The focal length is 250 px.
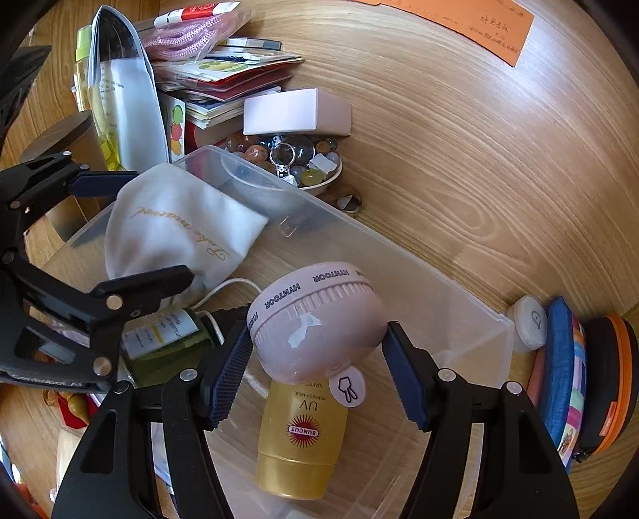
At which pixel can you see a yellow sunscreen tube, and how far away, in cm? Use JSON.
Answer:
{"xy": [300, 435], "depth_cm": 10.8}

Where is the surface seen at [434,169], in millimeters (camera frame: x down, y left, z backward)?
(-89, -111, -199)

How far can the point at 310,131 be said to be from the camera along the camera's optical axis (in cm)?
16.4

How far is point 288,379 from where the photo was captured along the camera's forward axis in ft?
0.308

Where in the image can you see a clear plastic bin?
(471, 303)

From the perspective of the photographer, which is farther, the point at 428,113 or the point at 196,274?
the point at 428,113

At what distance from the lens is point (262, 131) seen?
178 mm

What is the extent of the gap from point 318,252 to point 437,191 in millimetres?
135

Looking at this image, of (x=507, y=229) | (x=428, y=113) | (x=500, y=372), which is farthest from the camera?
(x=507, y=229)

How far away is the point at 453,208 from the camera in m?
0.212

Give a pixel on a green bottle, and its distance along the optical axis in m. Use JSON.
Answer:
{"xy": [167, 339], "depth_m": 0.106}

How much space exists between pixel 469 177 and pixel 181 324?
250 mm

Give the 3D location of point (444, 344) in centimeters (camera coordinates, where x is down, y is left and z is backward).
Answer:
(6.0, -9.8, -16.2)

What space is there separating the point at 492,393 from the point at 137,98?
31.5cm

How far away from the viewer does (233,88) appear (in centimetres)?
14.8

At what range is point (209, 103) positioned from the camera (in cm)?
16.0

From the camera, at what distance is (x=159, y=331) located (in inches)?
4.21

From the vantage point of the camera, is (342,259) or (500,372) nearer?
(500,372)

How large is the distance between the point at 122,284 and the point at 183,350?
0.049 meters

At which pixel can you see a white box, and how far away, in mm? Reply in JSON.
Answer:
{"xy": [295, 111], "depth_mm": 156}

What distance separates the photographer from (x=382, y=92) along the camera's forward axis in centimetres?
17.4
